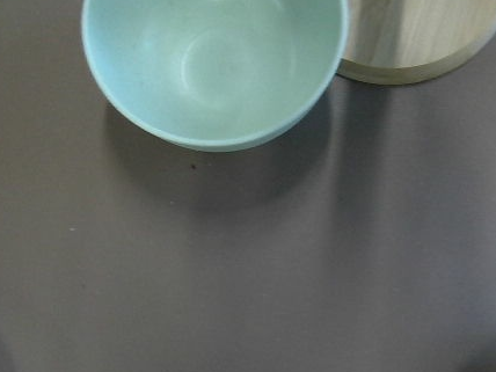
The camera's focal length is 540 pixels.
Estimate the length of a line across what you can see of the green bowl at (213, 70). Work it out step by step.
Real size ≈ 12.1 cm
Edge pixels: (92, 70), (335, 70)
Size in pixels = 335 - 92 = 243 px
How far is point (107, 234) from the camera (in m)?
0.314
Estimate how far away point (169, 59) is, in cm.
31.3
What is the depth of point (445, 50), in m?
0.310
